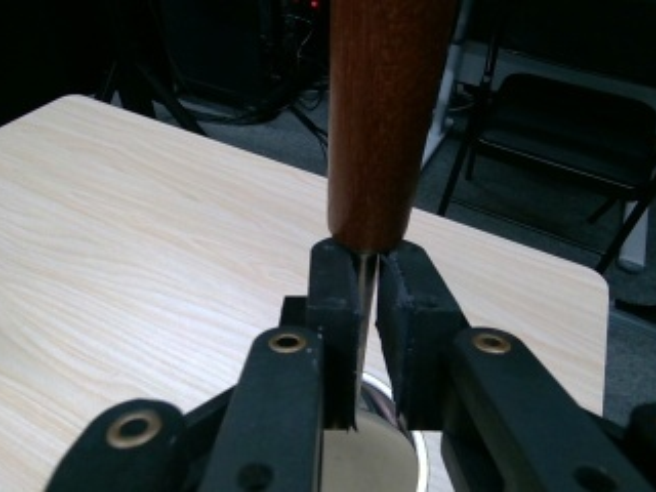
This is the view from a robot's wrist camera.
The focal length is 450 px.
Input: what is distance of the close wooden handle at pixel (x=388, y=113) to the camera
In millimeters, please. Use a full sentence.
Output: Relative to the camera, the close wooden handle at pixel (x=388, y=113) sits at a depth of 76 millimeters.
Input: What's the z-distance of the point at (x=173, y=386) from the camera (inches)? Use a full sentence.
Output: The estimated depth of the point at (x=173, y=386) from the camera is 14.5 inches.
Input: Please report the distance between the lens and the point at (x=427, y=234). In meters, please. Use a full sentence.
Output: Measured from the camera, the point at (x=427, y=234) is 0.501 meters away.
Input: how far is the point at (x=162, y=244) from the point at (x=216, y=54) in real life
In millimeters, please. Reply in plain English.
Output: Straight-line distance, the point at (x=216, y=54) to the point at (x=162, y=244): 1454 millimeters.
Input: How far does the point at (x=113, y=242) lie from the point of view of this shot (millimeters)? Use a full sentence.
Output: The z-distance from the camera to the point at (x=113, y=242) is 479 millimeters.
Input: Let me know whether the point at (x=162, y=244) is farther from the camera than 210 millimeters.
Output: yep
